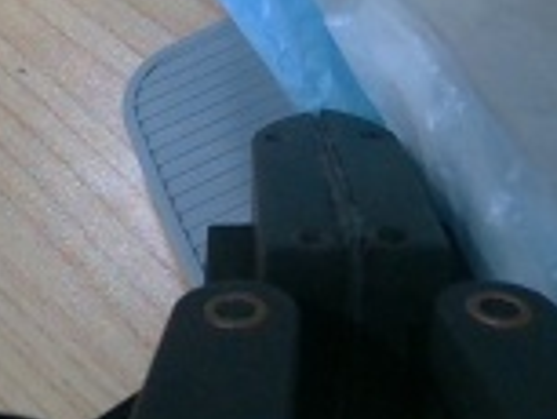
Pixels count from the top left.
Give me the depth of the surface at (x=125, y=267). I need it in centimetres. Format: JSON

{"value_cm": 12.8}

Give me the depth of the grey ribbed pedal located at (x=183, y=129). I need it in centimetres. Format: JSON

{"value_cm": 12.0}

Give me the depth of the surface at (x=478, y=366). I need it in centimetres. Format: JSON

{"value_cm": 6.6}

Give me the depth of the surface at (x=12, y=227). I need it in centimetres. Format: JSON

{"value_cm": 13.3}

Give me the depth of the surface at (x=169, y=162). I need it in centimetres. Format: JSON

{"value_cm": 12.2}

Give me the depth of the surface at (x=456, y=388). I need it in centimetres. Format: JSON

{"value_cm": 6.8}

